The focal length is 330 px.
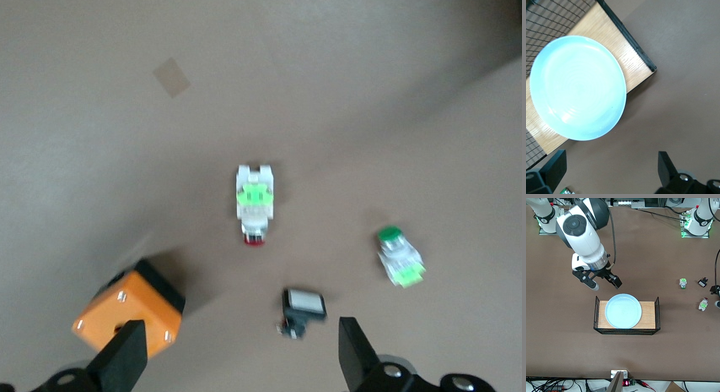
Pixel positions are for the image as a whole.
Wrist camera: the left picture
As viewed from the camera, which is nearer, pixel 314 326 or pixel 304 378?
pixel 314 326

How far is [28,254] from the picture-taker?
0.360 meters

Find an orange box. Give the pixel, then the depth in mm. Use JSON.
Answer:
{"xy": [130, 309], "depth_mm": 316}

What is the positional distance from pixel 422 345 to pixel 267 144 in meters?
0.342

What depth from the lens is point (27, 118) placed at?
316mm

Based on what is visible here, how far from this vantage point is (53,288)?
1.228 feet

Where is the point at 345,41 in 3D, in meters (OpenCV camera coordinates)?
(0.080, -0.145, 0.308)

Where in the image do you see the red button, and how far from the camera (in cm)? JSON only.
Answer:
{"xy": [255, 203], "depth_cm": 32.9}

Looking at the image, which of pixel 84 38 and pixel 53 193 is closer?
pixel 84 38

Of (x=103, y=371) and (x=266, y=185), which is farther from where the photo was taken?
(x=266, y=185)

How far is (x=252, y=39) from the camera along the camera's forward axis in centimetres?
30.5

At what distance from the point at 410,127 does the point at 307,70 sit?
0.123 meters

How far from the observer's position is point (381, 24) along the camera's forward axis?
1.001 feet

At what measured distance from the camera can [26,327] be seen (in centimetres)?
38.8

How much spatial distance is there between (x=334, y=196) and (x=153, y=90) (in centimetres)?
21.3

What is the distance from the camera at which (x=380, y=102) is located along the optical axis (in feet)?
1.073

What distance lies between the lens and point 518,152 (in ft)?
1.148

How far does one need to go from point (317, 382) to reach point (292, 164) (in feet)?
1.007

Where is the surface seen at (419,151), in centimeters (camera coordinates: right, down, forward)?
(16.9, -4.7, 34.5)
